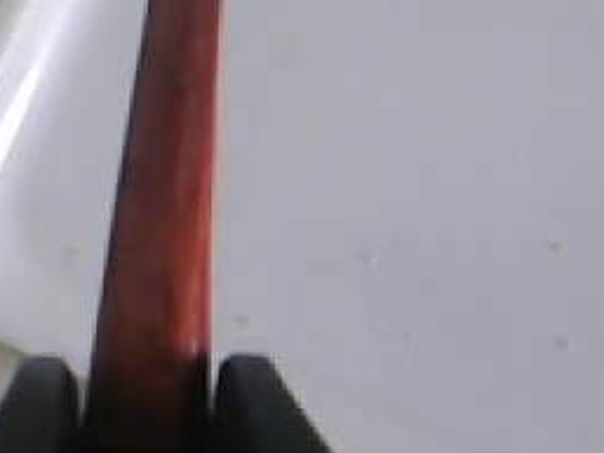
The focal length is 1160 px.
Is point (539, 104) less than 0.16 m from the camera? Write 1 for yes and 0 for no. 0
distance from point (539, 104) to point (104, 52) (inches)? About 3.7 in.
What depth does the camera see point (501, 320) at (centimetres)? About 24.5 cm.
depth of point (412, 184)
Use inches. About 9.8 in.
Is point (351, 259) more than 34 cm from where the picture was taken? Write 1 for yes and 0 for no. 0
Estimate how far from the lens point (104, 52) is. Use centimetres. About 25.1 cm.
